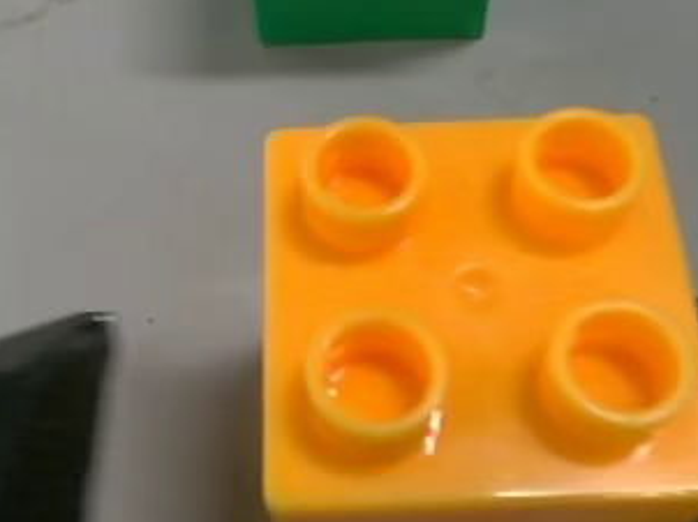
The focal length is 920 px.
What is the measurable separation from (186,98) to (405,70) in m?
0.030

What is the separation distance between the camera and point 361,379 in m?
0.069

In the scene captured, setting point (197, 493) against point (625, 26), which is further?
point (625, 26)

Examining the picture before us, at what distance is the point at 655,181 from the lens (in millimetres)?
79

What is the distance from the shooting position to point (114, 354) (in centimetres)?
10.2

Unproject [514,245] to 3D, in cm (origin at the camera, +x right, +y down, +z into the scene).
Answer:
(1.3, -0.1, 7.5)

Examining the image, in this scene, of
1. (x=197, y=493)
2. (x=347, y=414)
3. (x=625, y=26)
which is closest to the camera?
(x=347, y=414)

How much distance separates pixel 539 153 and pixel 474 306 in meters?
0.014

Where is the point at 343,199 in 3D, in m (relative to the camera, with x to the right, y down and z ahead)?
(-0.001, -0.005, 0.077)

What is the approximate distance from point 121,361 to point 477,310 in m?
0.048

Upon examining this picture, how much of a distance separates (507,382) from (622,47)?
0.074 meters

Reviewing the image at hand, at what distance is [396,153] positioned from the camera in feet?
0.247

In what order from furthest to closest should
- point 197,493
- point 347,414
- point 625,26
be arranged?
point 625,26
point 197,493
point 347,414

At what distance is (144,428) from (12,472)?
2.8 centimetres

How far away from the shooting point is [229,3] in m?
0.133

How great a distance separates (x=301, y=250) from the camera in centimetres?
7.5

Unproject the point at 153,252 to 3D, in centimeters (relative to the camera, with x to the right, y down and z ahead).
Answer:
(-2.4, -0.1, 11.1)

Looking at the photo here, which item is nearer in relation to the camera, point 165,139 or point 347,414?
point 347,414

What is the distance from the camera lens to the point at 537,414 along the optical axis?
0.068 m

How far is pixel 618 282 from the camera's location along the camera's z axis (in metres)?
0.074

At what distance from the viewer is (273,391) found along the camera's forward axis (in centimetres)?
6.9

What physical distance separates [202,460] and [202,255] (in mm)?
27

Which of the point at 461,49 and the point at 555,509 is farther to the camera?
the point at 461,49
